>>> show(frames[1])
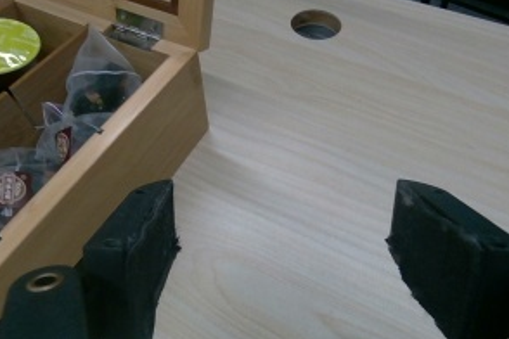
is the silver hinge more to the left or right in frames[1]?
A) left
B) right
A
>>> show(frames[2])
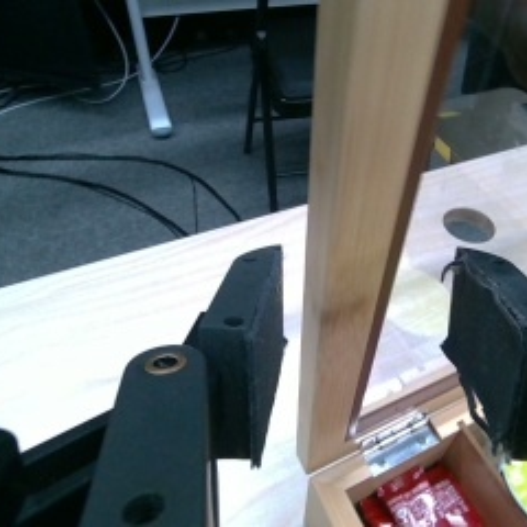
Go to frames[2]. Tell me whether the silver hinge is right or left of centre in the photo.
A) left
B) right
B
